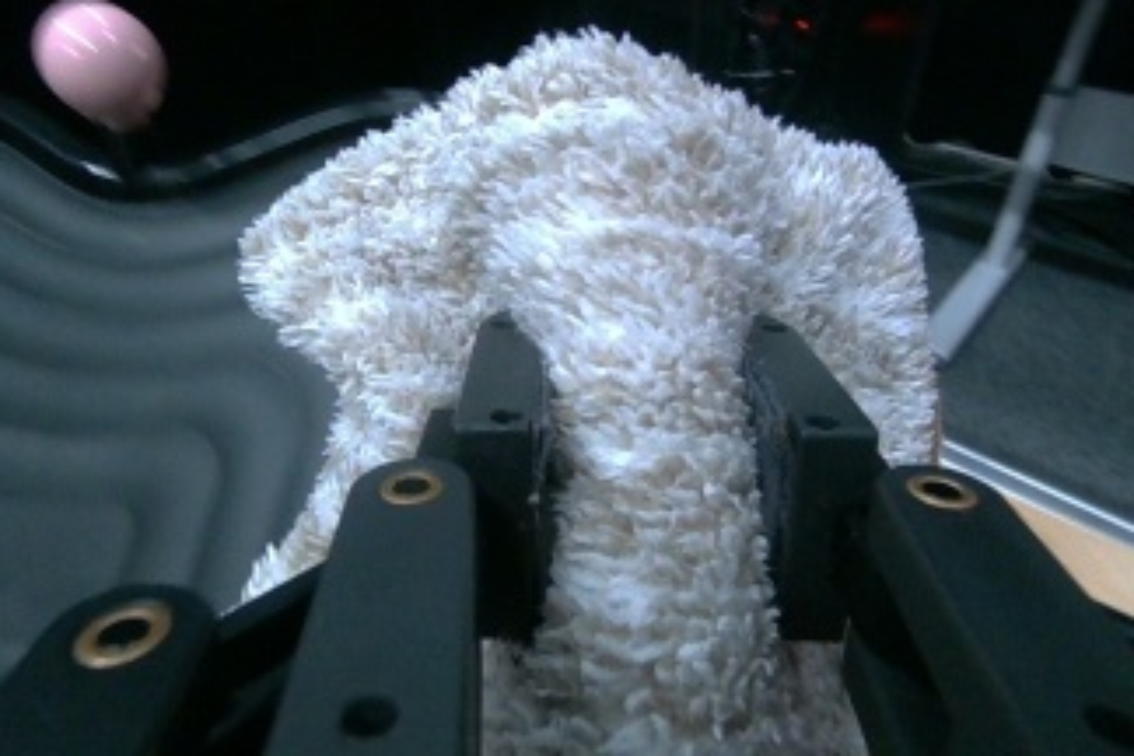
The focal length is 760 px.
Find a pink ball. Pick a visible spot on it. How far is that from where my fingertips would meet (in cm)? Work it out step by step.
Where the fingertips would meet: at (615, 379), depth ≈ 11.2 cm
Pink ball: at (96, 50), depth ≈ 20.6 cm
Ahead = object depth - fingertip depth = 20.6 - 11.2 = 9.4 cm
Right of the fingertips ≈ -13.4 cm
Down from the fingertips ≈ -8.4 cm
Straight-line distance = √(ahead² + right² + down²) = √(9.4² + (-13.4)² + (-8.4)²) = 18.4 cm
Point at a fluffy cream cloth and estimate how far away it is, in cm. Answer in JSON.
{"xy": [596, 201], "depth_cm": 11.6}
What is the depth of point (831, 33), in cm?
176.0
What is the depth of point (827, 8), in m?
1.737
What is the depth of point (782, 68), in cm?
167.8
